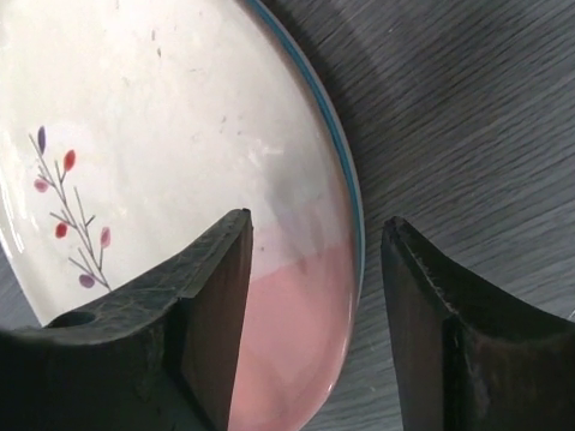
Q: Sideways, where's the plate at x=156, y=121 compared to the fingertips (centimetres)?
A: left: 5.8 cm
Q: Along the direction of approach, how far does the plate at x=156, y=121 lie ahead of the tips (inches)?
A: 2.0 in
